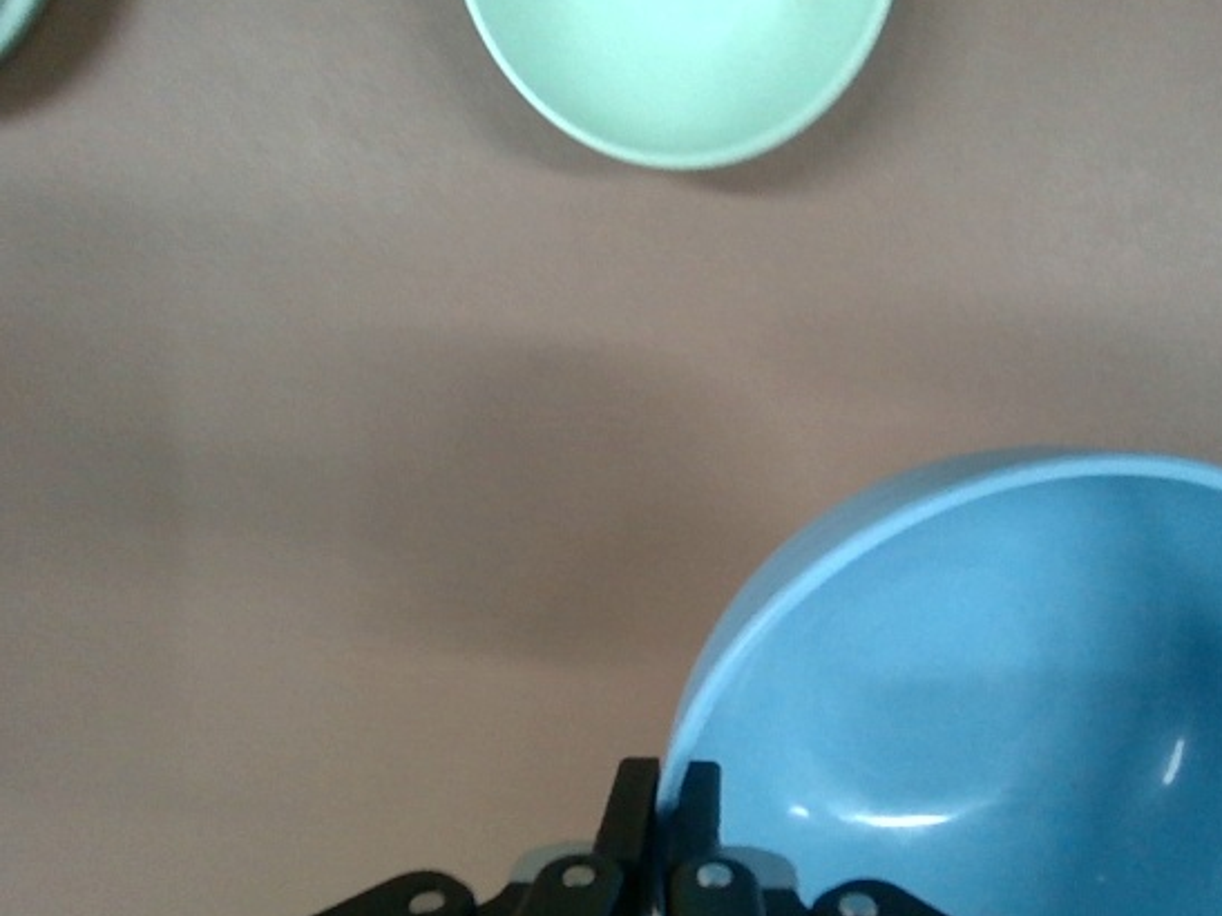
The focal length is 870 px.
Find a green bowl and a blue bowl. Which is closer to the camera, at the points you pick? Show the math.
Green bowl: pixel (666, 68), depth ~ 30.8 cm
Blue bowl: pixel (1080, 695), depth ~ 18.6 cm
Comparison: 18.6 < 30.8
Answer: blue bowl
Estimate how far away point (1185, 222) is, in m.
0.34
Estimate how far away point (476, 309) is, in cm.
34.5
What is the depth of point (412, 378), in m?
0.35
